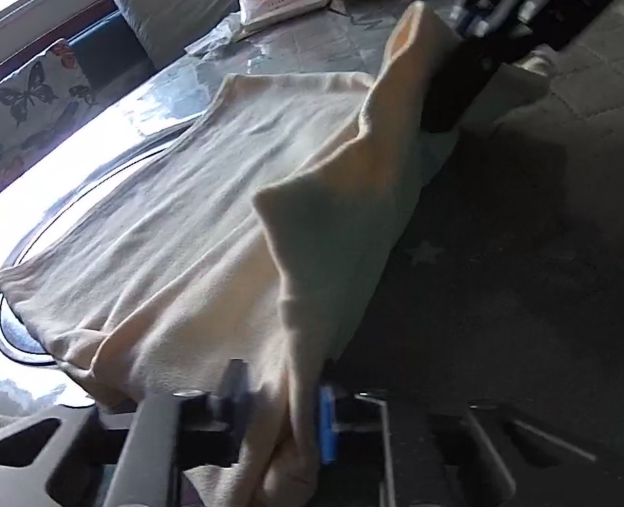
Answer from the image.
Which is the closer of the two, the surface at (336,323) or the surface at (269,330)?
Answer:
The surface at (336,323)
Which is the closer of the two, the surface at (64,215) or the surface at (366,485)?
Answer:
The surface at (366,485)
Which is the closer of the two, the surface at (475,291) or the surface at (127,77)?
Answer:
The surface at (475,291)
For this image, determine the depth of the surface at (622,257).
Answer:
6.7 in
